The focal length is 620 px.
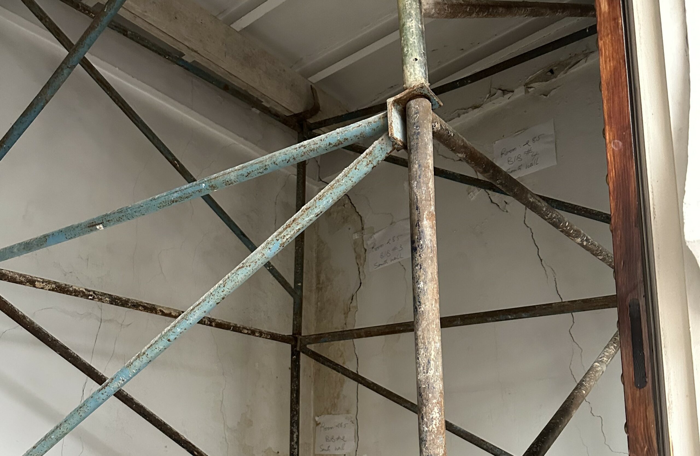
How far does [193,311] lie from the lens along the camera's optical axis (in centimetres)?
131

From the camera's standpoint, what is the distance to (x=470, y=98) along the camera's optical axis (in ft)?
10.00

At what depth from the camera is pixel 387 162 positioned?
3285mm

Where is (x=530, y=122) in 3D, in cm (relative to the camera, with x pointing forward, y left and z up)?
(279, -81, 47)

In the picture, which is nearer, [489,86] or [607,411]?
[607,411]

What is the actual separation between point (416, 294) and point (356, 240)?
2198 mm

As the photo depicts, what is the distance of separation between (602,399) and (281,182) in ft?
6.42

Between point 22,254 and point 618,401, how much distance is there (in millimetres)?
2010

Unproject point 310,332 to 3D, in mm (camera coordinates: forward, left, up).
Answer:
(3400, 216, -573)

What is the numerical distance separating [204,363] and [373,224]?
3.74 feet

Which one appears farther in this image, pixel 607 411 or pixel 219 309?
pixel 219 309

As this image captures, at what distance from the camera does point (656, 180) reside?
0.91 m

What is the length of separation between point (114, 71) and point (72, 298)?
3.26 feet

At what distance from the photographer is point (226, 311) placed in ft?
9.65

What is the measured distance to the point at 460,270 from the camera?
9.39ft

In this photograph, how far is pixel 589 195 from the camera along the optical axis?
251 centimetres

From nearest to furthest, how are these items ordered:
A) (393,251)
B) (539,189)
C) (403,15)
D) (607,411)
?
(403,15) < (607,411) < (539,189) < (393,251)

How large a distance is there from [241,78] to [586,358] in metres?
1.88

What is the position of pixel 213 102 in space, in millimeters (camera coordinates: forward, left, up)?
(3129, 687, 632)

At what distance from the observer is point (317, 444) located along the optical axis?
3209 millimetres

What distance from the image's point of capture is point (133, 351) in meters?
2.51

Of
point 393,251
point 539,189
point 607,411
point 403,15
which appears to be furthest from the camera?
point 393,251

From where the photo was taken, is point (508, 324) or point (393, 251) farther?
point (393, 251)
